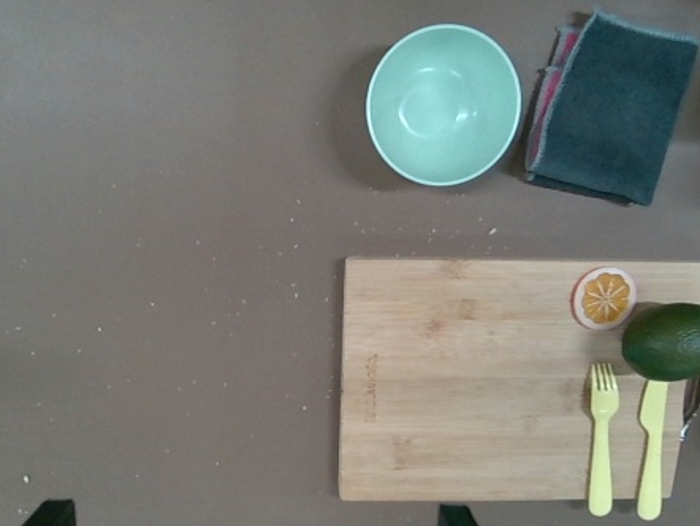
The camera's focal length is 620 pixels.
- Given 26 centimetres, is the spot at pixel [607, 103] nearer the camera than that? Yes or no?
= no
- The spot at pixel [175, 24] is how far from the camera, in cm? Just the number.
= 50.5
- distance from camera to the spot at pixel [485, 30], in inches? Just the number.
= 20.8
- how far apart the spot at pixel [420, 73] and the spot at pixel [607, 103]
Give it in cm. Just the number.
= 15.9
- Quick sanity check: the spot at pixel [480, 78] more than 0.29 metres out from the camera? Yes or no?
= yes
